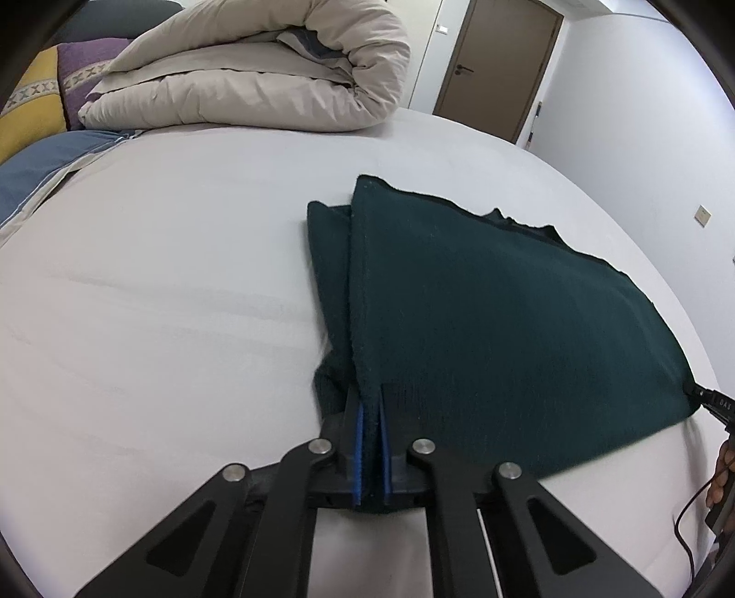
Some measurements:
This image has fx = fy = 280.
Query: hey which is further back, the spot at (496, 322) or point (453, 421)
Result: spot at (496, 322)
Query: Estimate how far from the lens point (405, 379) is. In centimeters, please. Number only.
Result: 13.5
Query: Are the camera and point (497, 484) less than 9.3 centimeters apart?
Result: Yes
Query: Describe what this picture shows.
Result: A gripper holds the edge of a folded dark green cloth on a white bed, with a rolled-up quilt, some cushions and a door behind it.
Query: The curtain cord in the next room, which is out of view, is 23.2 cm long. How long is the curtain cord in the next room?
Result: The curtain cord is 23.2 cm long.
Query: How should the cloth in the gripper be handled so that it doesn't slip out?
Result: Grip it firmly and move slowly.
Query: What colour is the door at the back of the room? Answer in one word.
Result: Brown
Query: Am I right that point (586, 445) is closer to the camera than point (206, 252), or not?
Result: Yes
